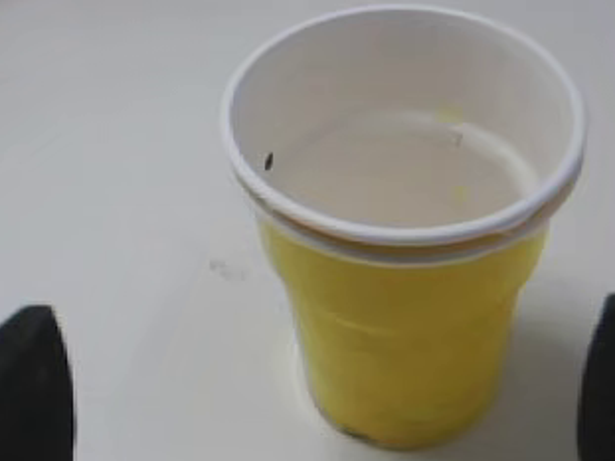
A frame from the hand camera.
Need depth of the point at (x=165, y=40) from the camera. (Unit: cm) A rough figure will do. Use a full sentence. The camera sees the point at (x=165, y=40) at a depth of 35 centimetres.
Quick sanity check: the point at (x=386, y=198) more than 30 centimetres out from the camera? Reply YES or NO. NO
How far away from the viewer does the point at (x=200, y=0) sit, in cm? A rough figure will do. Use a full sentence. The distance between the lens and the point at (x=200, y=0) is 37 centimetres.
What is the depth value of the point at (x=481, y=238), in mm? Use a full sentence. The camera is separated from the point at (x=481, y=238) by 165 millimetres.
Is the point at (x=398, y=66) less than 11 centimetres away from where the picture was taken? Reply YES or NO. NO
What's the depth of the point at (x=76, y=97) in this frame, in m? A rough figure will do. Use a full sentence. Seen from the camera, the point at (x=76, y=97) lies at a depth of 0.33 metres.
